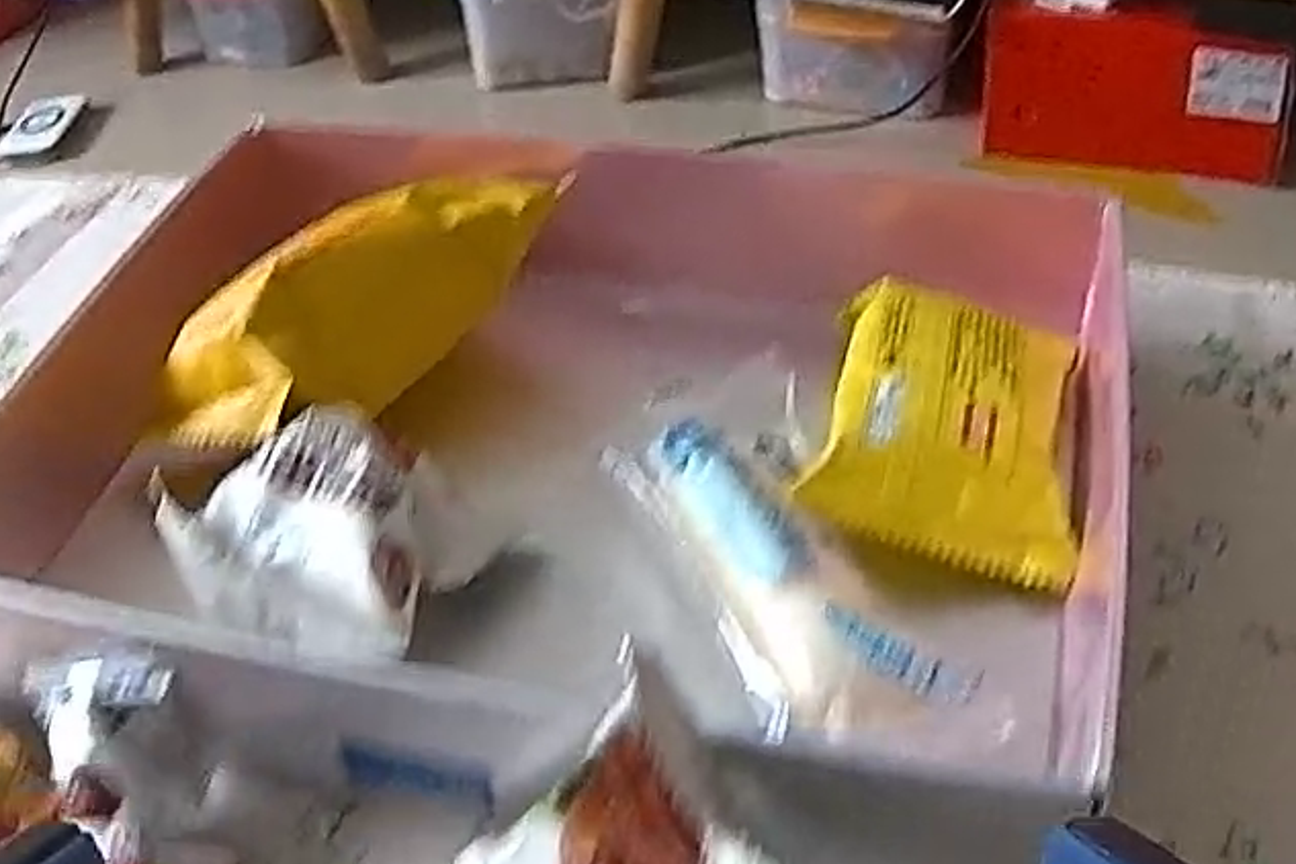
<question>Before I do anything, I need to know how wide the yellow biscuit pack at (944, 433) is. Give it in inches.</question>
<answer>2.2</answer>
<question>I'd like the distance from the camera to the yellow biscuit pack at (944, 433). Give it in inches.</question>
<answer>13.1</answer>
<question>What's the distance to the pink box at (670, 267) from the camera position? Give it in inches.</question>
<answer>16.6</answer>
